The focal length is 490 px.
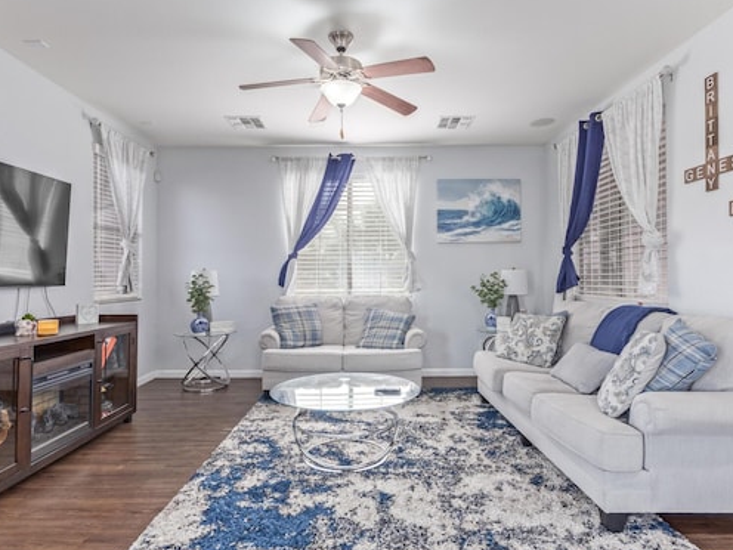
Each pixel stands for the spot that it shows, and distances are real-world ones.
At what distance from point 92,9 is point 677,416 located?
12.2 feet

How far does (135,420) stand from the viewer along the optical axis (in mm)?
4042

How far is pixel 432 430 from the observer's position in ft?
12.0

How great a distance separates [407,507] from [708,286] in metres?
2.33

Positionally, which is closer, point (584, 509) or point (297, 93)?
point (584, 509)

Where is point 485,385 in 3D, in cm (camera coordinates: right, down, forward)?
(101, 94, 417)

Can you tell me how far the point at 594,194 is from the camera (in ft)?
14.7

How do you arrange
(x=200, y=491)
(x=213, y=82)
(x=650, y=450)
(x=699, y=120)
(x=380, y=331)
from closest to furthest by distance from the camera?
(x=650, y=450), (x=200, y=491), (x=699, y=120), (x=213, y=82), (x=380, y=331)

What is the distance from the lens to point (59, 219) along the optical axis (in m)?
3.73

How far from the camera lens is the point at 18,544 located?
219 centimetres

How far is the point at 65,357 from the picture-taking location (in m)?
3.14

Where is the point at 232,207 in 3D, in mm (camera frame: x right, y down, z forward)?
(-1582, -797, 5711)

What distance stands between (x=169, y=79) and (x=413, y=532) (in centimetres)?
356

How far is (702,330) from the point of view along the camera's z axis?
2.76 meters

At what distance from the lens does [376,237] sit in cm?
577

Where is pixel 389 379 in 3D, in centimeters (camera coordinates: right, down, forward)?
(17, 79, 371)

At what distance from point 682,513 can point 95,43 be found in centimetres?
437

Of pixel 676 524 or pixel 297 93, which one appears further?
pixel 297 93

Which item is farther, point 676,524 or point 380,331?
point 380,331

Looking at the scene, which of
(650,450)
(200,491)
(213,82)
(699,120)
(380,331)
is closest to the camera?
(650,450)

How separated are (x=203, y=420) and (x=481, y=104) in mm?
3643

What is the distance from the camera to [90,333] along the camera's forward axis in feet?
11.2

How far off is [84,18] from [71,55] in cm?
62
